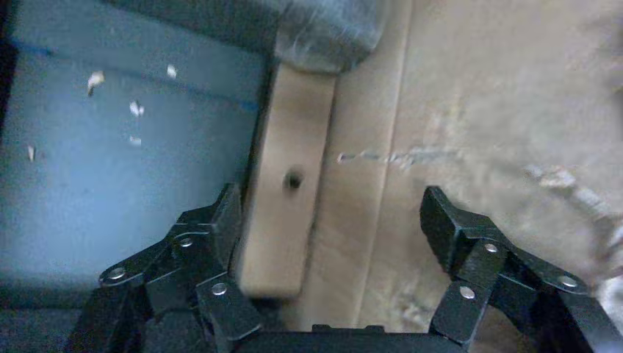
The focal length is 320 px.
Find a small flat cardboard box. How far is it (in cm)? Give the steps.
Location: (287, 212)
Opposite edges: (254, 178), (317, 188)
Apparent size = √((317 − 254)² + (188 − 178)²) = 64 px
Actual size ≈ 5.4 cm
Depth = focal length × actual size ÷ apparent size = 320 × 5.4 ÷ 64 = 27.0 cm
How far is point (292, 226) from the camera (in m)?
0.272
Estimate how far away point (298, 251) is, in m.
0.275
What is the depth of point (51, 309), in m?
0.240
